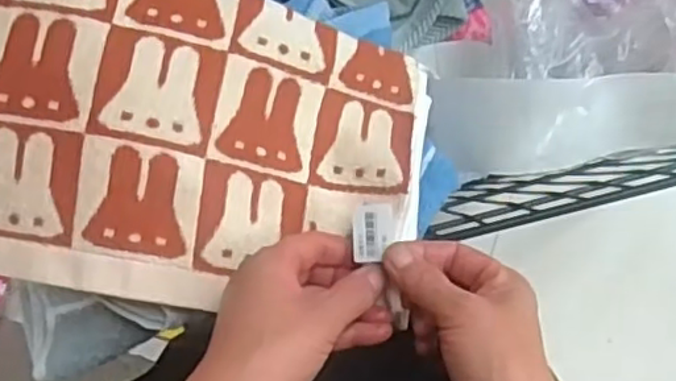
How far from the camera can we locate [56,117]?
42.8cm

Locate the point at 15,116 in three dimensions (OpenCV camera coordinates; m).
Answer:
(-0.173, -0.039, 0.429)

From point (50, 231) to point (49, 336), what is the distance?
0.280 ft

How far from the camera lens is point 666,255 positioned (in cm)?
124.9

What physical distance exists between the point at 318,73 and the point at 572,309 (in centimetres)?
92.5

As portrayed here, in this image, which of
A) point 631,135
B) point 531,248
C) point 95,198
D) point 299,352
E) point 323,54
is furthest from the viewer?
point 531,248

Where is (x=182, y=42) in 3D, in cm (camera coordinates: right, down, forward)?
(-8.7, -8.3, 44.5)

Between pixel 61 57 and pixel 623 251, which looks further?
pixel 623 251

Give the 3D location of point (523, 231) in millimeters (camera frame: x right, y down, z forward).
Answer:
(298, 66, 1222)

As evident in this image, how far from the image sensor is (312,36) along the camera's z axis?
18.80 inches

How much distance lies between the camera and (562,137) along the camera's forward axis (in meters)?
0.553

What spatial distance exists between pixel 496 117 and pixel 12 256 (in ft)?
1.086

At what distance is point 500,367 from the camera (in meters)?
0.366

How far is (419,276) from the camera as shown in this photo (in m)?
0.407

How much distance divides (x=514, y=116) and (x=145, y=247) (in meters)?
0.274

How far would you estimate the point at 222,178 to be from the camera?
44.5 centimetres

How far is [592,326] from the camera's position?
126.9cm

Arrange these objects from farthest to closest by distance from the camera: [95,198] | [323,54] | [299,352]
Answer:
[323,54] > [95,198] > [299,352]

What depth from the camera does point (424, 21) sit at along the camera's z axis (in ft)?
2.186

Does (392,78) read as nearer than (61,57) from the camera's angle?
No

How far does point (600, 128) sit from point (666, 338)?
0.850 meters

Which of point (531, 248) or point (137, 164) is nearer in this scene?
point (137, 164)

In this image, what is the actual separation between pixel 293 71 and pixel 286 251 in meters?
0.118
